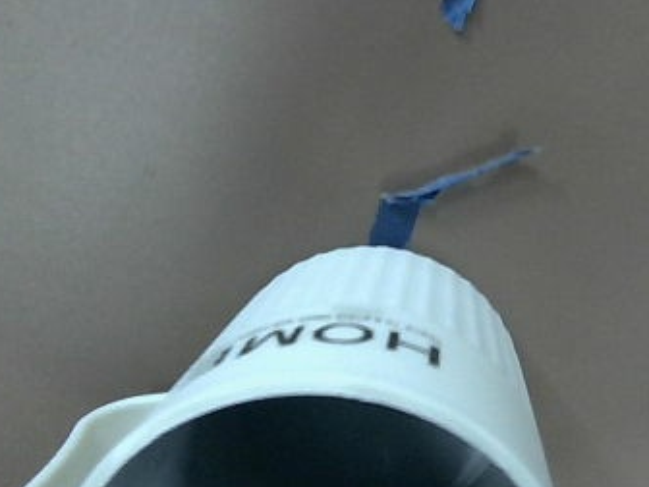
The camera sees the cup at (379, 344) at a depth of 15 cm.
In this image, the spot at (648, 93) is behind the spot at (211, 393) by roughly 7 cm.
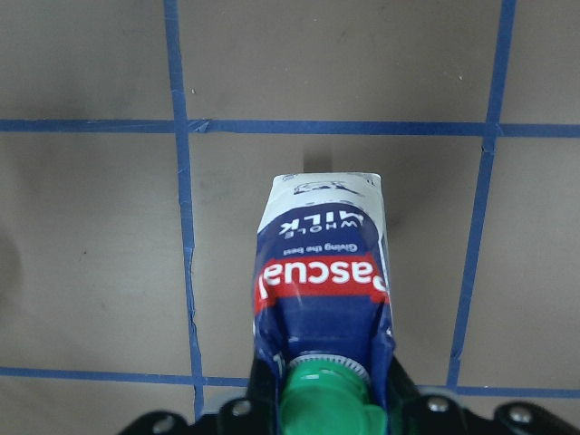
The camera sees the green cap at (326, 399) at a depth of 13 cm.
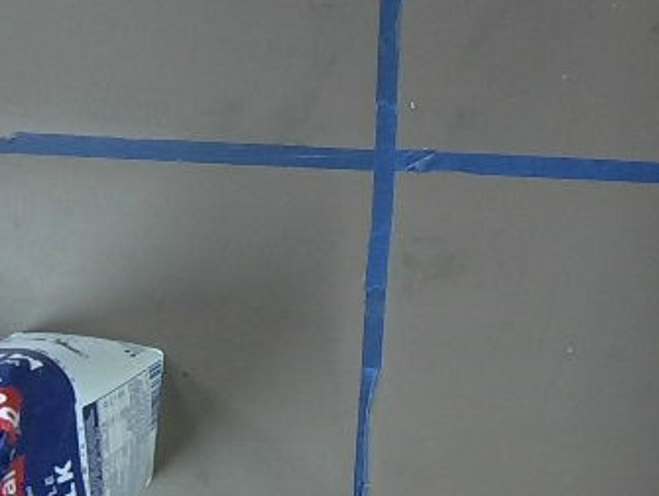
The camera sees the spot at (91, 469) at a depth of 35 cm.
